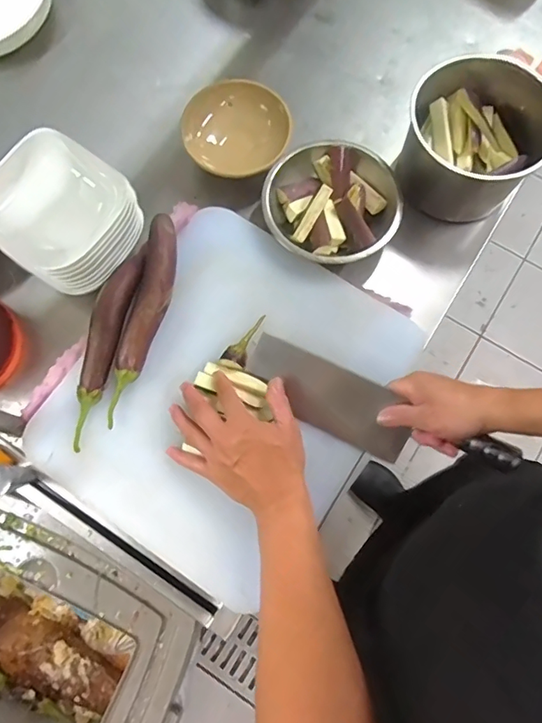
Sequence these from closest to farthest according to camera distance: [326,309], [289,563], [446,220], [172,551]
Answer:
[289,563]
[172,551]
[326,309]
[446,220]

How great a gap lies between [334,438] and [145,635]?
0.397 metres

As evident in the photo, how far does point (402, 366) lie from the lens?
24.07 inches

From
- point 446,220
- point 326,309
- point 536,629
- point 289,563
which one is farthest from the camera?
point 446,220

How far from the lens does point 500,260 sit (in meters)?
1.520

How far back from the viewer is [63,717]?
0.862 meters

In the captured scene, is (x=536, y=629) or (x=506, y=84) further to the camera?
(x=506, y=84)

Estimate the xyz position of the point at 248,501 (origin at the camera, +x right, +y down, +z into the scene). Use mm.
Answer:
(-24, 148, 518)

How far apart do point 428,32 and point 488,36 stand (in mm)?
90

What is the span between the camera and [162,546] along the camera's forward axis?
1.781 feet

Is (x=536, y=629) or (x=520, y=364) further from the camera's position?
(x=520, y=364)

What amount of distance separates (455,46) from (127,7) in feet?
1.736

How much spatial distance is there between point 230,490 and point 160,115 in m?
0.526

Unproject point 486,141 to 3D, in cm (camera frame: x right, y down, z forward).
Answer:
(27.8, -28.4, 63.4)

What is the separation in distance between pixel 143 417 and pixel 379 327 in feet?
1.010

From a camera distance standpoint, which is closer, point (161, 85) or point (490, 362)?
point (161, 85)

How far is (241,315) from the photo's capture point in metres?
0.619

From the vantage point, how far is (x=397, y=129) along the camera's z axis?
0.711 meters

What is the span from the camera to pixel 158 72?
74.3cm

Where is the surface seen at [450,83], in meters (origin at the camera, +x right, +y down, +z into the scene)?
(0.233, -0.361, 0.638)

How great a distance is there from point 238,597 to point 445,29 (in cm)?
86.5

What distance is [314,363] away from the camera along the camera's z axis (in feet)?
1.833

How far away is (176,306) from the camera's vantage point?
625 millimetres
